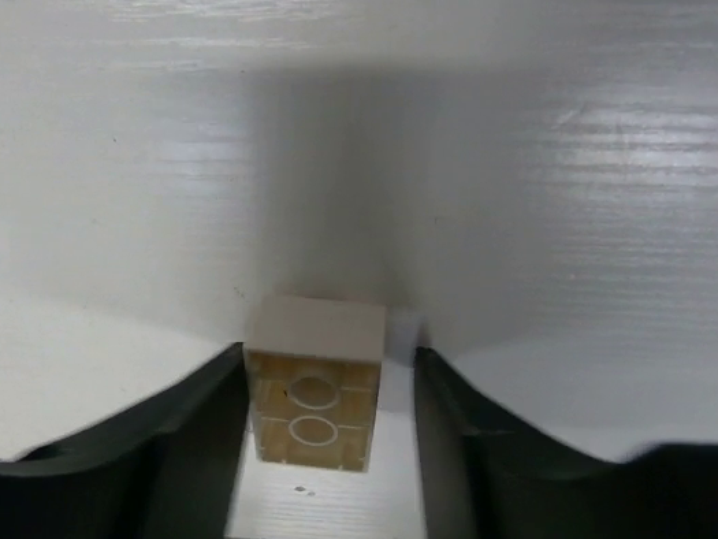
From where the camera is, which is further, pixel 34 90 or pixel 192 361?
pixel 192 361

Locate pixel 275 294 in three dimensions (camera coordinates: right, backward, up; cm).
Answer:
(-2.2, -13.9, -0.7)

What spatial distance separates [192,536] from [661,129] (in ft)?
0.382

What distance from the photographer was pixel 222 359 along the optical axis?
12.6 cm

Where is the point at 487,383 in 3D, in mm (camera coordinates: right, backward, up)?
(37, -154, -33)

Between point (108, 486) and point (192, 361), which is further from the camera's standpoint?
point (192, 361)

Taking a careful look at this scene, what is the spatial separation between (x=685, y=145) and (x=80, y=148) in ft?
0.414

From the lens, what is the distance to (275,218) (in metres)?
0.125

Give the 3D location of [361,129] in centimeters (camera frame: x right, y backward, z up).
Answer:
(0.1, -11.1, 2.8)

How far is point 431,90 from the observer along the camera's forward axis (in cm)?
10.5

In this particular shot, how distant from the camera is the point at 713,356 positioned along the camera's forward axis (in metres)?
0.141

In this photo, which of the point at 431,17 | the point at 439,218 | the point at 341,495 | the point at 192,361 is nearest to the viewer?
the point at 431,17

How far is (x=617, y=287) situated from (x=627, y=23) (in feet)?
0.197

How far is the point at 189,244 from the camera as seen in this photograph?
13.2 cm

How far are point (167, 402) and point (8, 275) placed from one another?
0.260 ft

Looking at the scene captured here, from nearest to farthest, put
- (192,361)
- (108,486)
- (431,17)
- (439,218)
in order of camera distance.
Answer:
(108,486)
(431,17)
(439,218)
(192,361)

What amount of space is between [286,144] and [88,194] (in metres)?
0.051

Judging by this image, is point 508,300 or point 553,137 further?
point 508,300

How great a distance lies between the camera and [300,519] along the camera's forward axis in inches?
8.43

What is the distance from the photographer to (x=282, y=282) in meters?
0.137

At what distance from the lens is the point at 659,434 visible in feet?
0.532

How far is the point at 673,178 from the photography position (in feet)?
0.366

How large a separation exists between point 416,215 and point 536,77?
0.037 metres
